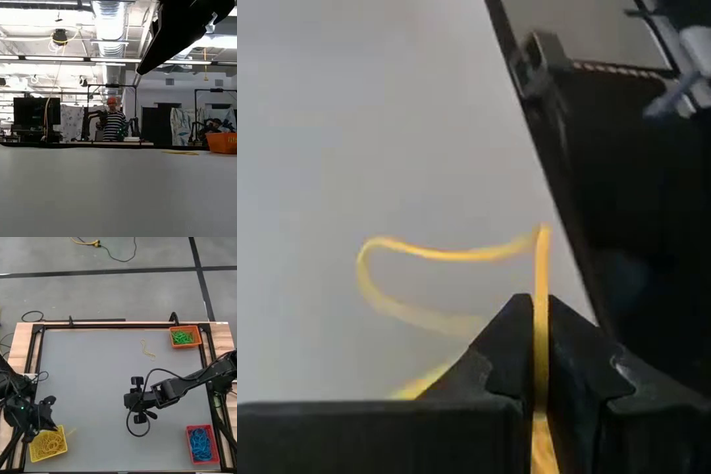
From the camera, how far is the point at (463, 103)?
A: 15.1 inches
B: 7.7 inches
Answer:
A
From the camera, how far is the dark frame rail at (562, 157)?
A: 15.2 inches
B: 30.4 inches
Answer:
A
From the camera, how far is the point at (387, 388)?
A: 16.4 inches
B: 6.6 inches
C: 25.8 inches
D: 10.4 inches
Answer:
D
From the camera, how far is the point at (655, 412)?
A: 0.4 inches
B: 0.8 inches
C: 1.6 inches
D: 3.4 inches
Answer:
C
